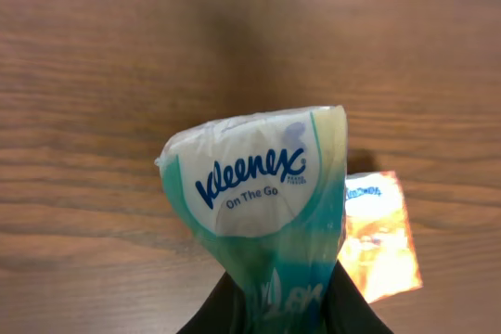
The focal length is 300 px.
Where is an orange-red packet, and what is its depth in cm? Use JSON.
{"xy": [378, 253], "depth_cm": 17.8}
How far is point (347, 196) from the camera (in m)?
0.181
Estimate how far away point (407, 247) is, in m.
0.182
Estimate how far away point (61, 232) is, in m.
0.172
